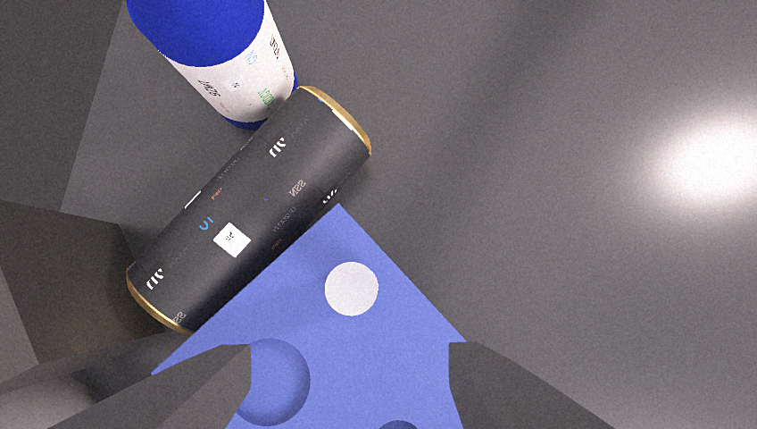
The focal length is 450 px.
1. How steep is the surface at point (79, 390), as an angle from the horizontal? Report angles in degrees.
about 84 degrees
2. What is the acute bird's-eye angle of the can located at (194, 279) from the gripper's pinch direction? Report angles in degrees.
about 48 degrees
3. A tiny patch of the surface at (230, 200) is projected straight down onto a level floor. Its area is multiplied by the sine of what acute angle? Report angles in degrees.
about 82 degrees
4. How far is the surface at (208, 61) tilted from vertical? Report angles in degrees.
about 0 degrees
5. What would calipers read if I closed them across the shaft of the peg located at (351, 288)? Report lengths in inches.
about 0.7 inches
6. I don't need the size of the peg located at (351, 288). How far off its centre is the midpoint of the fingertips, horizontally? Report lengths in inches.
about 0.9 inches
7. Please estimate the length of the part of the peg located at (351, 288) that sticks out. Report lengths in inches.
about 1.8 inches
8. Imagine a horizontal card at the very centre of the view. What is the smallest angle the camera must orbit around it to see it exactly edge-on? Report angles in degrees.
about 82 degrees
